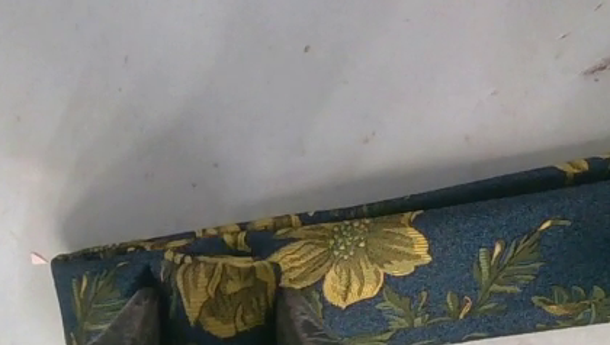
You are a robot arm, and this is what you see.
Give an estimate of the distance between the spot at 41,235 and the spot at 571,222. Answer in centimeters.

Close to 14.0 centimeters.

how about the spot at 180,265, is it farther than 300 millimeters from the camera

No

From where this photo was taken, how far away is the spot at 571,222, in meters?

Somewhere near 0.166 meters.

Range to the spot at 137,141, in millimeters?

Roughly 160 millimeters from the viewpoint.

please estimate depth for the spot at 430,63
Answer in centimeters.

About 16.3 centimeters from the camera.

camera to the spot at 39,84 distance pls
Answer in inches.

Close to 6.0 inches.

